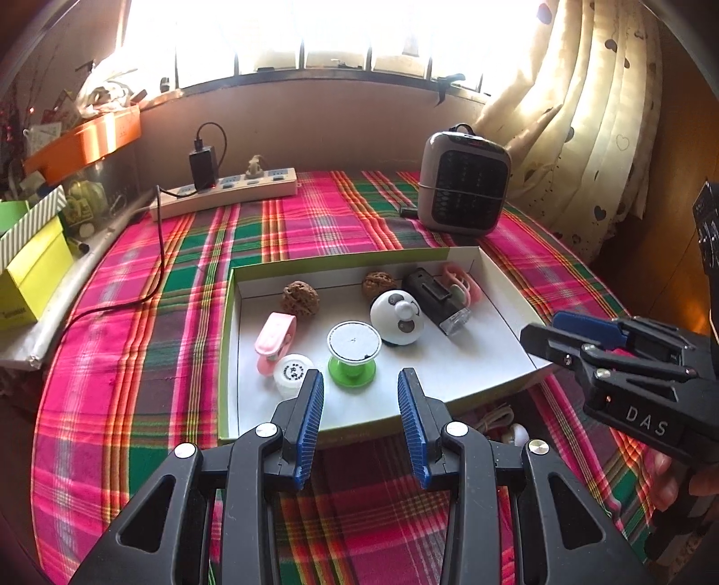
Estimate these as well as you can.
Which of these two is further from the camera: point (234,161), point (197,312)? point (234,161)
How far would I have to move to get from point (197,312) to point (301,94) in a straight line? approx. 48.6 centimetres
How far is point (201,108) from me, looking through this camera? approx. 39.5 centimetres
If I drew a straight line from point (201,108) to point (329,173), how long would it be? approx. 32.3 centimetres
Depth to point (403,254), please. approx. 24.8 centimetres
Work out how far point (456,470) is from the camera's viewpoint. approx. 6.4 centimetres
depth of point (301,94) approx. 43.5 centimetres
